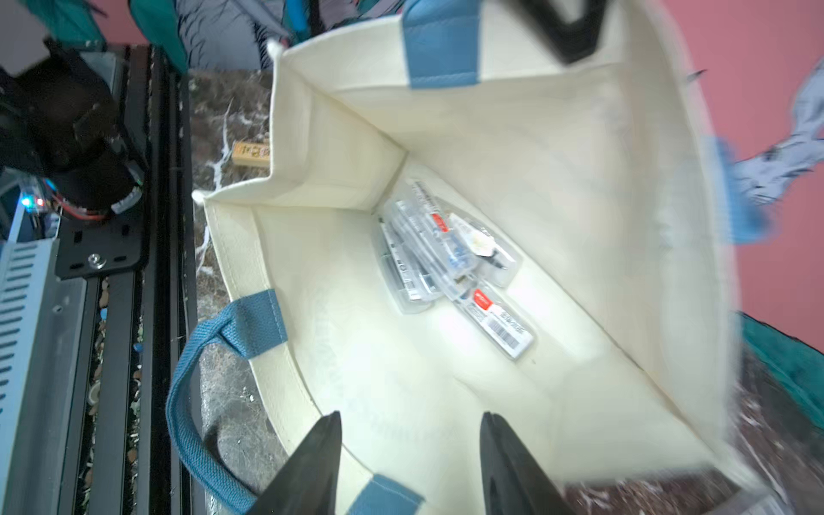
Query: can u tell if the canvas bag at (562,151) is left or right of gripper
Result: right
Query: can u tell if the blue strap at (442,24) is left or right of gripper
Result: right
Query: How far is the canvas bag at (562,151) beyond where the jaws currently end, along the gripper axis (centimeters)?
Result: 14.0 cm
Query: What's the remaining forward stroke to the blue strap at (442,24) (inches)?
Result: 3.8 in
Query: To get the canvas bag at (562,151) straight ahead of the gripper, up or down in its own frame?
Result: up
